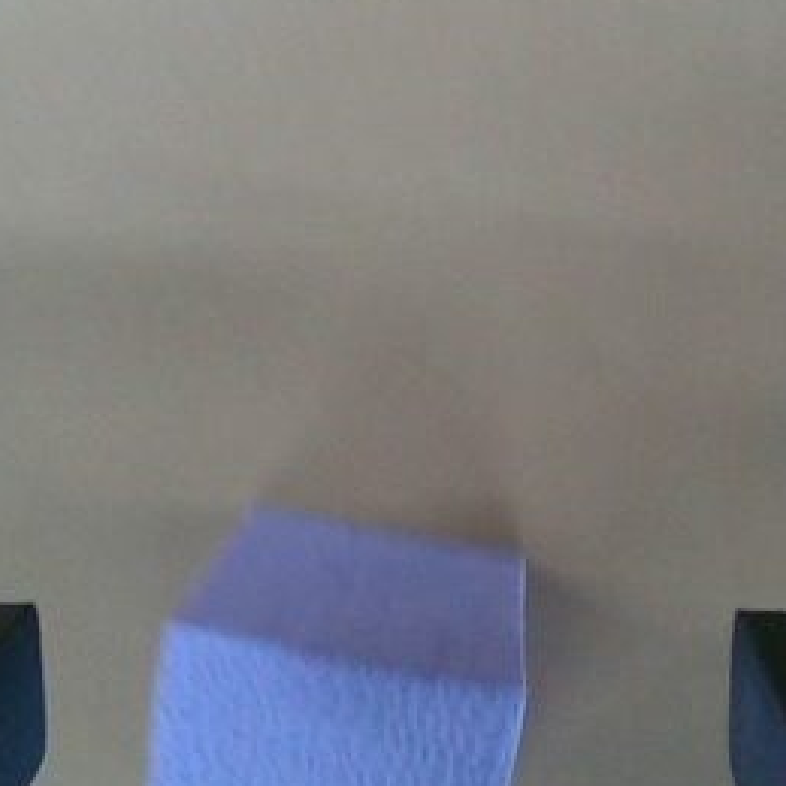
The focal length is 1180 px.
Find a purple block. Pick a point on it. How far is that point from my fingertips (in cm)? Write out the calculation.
Where the fingertips would meet: pixel (386, 676), depth ≈ 16.4 cm
Purple block: pixel (340, 690), depth ≈ 18.0 cm
Ahead = object depth - fingertip depth = 18.0 - 16.4 = 1.6 cm
Right of the fingertips ≈ -0.8 cm
Down from the fingertips ≈ 0.8 cm
Distance = sqrt(ahead^2 + right^2 + down^2) = sqrt(1.6^2 + (-0.8)^2 + 0.8^2) = 2.0 cm
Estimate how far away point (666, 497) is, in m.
0.242
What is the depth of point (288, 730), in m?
0.181
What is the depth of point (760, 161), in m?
0.234
